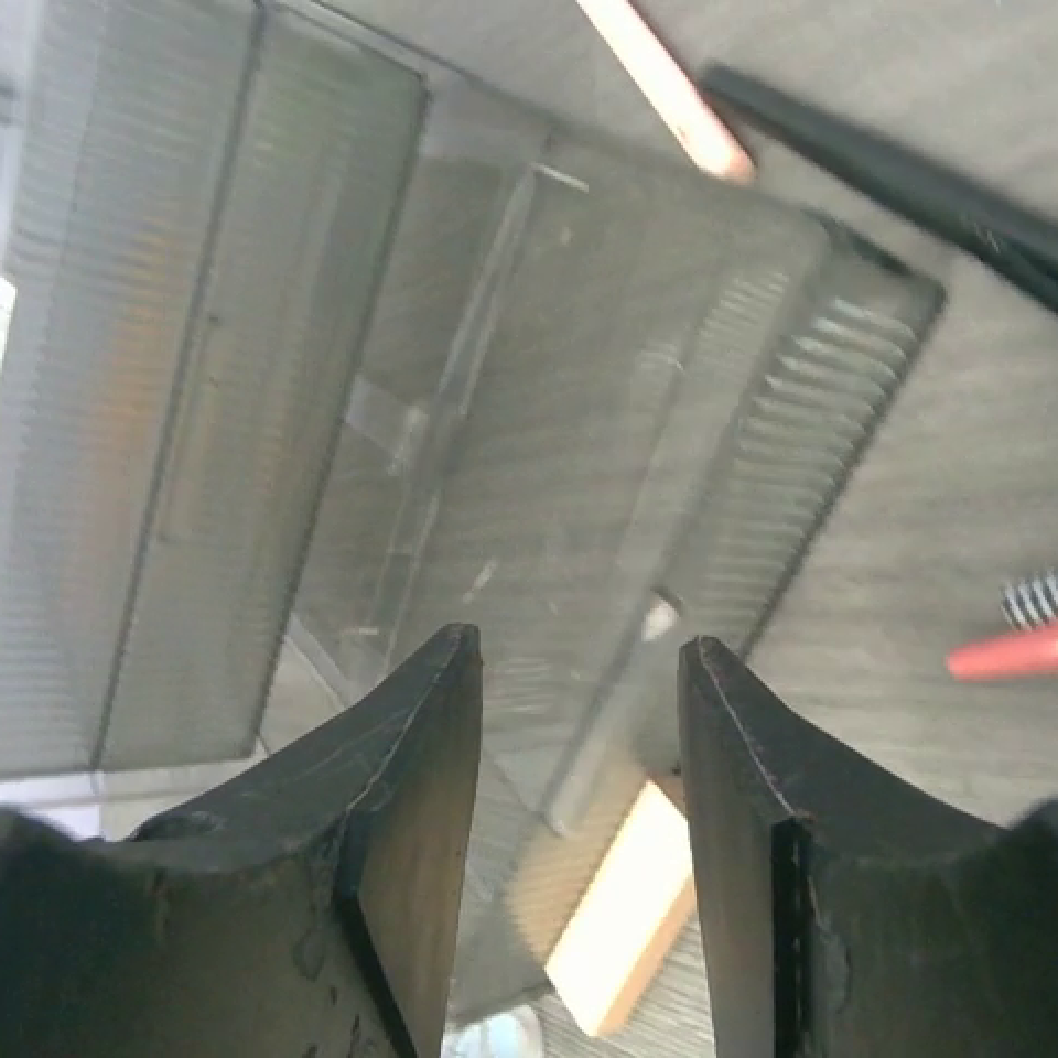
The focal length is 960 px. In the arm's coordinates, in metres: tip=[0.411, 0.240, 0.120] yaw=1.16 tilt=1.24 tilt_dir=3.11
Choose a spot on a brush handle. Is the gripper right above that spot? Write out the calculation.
Brush handle: pixel (1056, 263)
Spot straight below the gripper: (916, 679)
Gap right in the picture ≈ 0.045 m
Gap up in the picture ≈ 0.083 m
Picture right, in the arm's axes = (cos(yaw), sin(yaw)) = (cos(1.16), sin(1.16)) = (0.399, 0.917)
Picture up, in the arm's axes = (-sin(yaw), cos(yaw)) = (-0.917, 0.399)
Move = gap right × picture right + gap up × picture up = 0.045 × (0.399, 0.917) + 0.083 × (-0.917, 0.399) = (-0.058, 0.074) m
Target = tip + move = (0.411, 0.240) + (-0.058, 0.074) = (0.353, 0.314) m
Length of the move = √((-0.058)² + 0.074²) = 0.094 m
Lined up (within 0.02 m)? 0.094 ≥ 0.02, so no
